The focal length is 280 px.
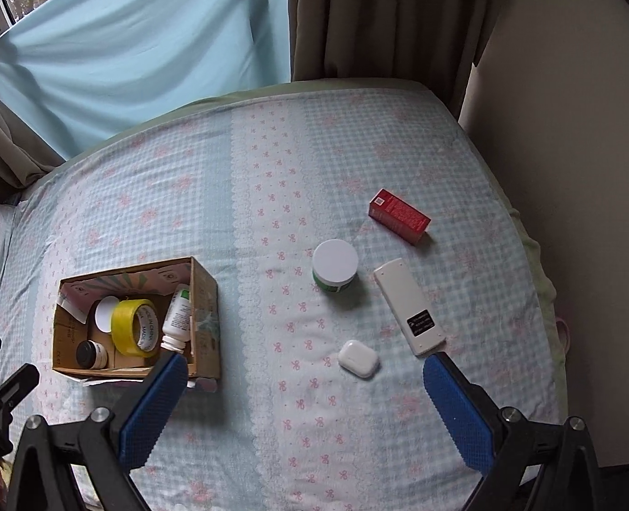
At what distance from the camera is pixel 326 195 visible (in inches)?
20.75

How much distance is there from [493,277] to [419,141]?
349 millimetres

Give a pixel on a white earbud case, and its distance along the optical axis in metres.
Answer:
(358, 358), 0.388 metres

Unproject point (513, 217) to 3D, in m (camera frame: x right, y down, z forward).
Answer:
(0.452, -0.096, 0.511)

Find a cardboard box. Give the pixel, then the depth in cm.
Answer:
(206, 311), 38.7 cm

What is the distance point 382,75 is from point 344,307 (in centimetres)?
77.4

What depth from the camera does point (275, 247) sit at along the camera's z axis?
1.602ft

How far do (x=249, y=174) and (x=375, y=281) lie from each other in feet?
1.095

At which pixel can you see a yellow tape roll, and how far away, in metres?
(134,326), 0.364 metres

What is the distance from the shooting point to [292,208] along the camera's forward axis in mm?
517

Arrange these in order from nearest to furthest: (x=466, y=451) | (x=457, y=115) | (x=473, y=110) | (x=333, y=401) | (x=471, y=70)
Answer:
(x=466, y=451)
(x=333, y=401)
(x=471, y=70)
(x=473, y=110)
(x=457, y=115)

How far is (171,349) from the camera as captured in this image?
1.231ft

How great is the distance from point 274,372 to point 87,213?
2.093 feet

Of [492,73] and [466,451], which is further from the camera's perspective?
[492,73]

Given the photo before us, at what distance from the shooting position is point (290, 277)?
46.6 centimetres

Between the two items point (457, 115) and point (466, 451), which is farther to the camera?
point (457, 115)

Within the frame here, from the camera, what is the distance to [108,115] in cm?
79.8

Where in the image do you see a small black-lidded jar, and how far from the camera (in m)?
(86, 354), 0.354 m

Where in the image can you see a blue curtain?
(145,56)

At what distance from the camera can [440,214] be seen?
0.500 metres

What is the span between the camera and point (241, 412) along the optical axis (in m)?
0.369

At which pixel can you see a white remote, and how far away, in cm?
(408, 313), 41.4 cm

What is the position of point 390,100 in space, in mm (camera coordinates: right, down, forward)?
(206, -420, 652)
